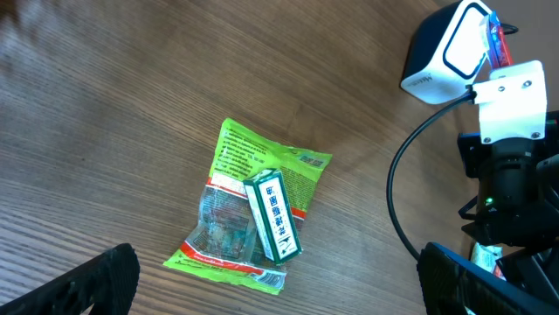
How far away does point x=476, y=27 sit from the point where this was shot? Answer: Approximately 377 millimeters.
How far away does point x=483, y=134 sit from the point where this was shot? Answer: Approximately 306 millimeters.
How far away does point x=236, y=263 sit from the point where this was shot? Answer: Approximately 291 millimeters.
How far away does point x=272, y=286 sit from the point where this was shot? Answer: Approximately 323 millimeters.
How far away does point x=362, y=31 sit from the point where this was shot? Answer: Approximately 402 millimeters.
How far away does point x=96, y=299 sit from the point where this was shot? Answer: Approximately 75 millimeters.
